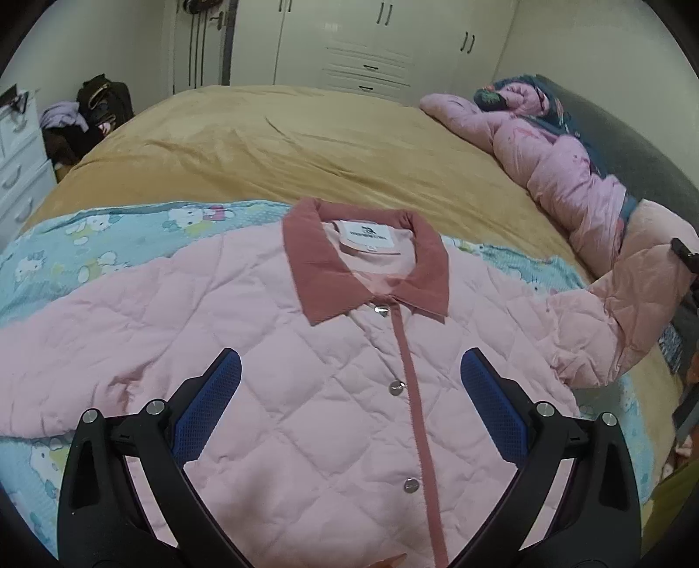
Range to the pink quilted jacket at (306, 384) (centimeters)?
The camera is 23.3 centimeters from the pink quilted jacket at (306, 384).
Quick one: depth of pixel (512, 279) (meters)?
It's 0.379 meters away.
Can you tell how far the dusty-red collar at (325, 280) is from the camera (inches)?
Close to 11.7 inches.
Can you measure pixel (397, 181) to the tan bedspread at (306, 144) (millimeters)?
250 millimeters
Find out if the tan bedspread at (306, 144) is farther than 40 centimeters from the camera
Yep.
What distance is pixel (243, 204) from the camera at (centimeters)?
It's about 39.7 centimeters away.
